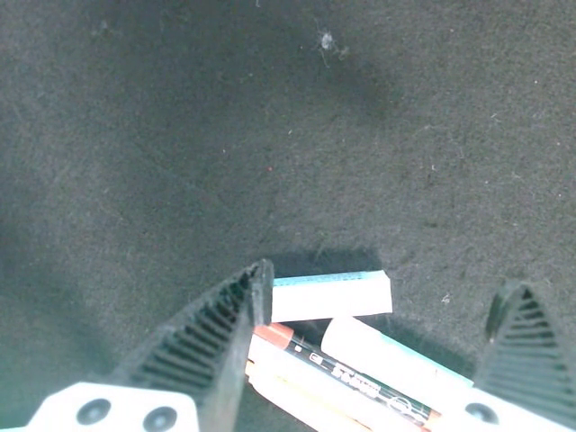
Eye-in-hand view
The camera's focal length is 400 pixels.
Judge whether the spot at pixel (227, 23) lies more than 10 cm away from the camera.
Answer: yep
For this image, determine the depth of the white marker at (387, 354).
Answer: 18.9 cm
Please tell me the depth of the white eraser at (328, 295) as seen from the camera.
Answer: 18.6 cm
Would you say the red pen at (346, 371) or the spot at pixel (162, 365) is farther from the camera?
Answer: the red pen at (346, 371)
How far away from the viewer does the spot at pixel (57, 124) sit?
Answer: 19.3 cm
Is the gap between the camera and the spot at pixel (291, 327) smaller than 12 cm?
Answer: nope
